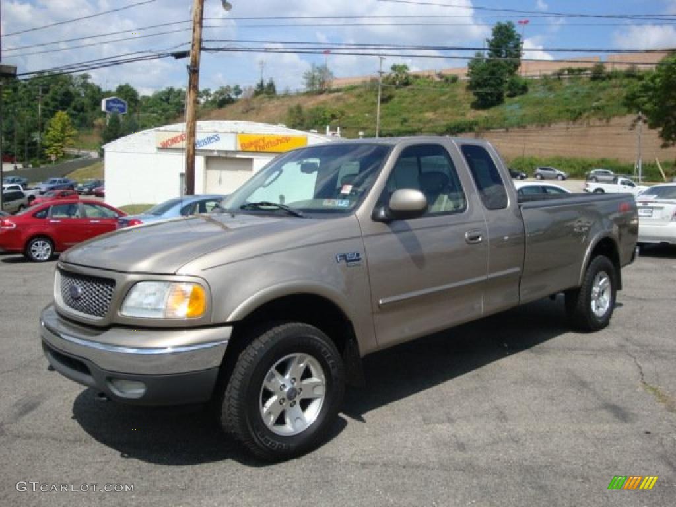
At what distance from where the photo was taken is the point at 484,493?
354 cm

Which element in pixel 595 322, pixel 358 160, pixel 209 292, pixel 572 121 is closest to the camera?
pixel 209 292

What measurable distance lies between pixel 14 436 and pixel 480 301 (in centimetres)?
355

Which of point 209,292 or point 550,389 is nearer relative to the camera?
point 209,292

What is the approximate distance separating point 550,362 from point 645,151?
72.4m

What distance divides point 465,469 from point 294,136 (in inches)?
1273

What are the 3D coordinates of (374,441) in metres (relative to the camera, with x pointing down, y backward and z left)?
(1.23, -4.21, -0.24)

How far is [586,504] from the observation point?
3.43 m

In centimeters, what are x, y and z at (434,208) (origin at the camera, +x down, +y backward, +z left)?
(-34, -496, -74)

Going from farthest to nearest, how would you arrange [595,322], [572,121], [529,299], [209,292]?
[572,121]
[595,322]
[529,299]
[209,292]

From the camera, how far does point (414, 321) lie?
15.3 ft

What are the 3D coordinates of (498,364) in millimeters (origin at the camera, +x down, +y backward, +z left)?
(1022, -5922, -1470)

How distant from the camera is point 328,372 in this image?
4.08m

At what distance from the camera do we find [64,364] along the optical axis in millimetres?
3889

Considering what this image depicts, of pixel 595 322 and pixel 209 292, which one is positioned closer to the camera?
pixel 209 292

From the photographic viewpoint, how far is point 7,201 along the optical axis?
3491 centimetres

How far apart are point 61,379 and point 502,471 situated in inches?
147

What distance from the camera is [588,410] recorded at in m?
4.77

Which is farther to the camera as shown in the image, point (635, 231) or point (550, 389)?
point (635, 231)

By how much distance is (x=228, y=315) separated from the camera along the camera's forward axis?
3.57m

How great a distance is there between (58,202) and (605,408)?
13960mm

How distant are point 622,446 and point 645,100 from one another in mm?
46956

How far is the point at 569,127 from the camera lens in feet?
250
